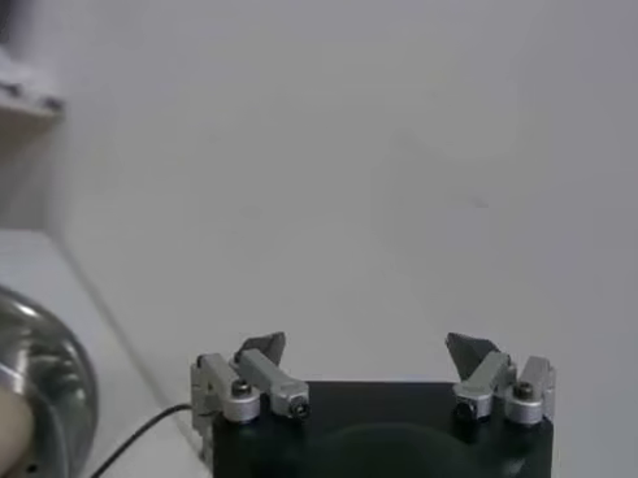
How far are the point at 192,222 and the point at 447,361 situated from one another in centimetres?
38.2

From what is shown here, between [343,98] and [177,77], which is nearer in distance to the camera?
[343,98]

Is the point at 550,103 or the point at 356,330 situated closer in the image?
the point at 550,103

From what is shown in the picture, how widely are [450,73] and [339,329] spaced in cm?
25.9

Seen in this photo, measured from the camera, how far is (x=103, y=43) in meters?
0.75

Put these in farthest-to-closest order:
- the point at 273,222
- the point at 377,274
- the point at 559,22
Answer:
the point at 273,222 > the point at 377,274 > the point at 559,22

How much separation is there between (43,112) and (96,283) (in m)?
0.33

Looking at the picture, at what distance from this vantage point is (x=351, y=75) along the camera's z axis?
1.384 feet

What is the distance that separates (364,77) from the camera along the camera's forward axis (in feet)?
1.35

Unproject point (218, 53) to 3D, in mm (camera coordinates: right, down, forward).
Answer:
(-128, -238, 555)

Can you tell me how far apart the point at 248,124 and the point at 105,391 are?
403 millimetres

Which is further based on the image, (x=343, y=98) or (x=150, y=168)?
(x=150, y=168)

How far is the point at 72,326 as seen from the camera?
659 millimetres

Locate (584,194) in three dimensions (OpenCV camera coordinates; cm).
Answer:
(18.9, -3.2, 28.9)

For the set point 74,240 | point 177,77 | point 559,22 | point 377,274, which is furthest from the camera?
point 74,240

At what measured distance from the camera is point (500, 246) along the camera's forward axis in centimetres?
32.7

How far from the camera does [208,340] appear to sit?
55.6 cm

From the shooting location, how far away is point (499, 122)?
1.078ft

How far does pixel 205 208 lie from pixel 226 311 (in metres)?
0.14

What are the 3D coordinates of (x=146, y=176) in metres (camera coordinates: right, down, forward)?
(-0.259, -0.095, 0.658)

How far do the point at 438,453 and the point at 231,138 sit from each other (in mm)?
476

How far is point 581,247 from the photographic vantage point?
290 mm

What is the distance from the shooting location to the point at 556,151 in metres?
0.30
